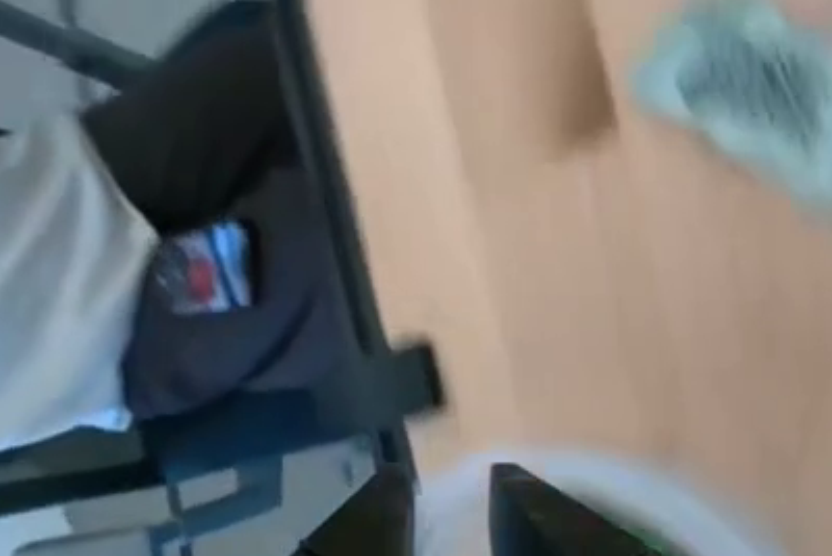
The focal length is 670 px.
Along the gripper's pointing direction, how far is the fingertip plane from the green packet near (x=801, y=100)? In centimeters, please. around 5.4 cm
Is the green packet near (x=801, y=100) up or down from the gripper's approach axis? up
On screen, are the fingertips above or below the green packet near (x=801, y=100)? below
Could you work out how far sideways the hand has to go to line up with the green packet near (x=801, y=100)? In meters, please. right by 0.076 m
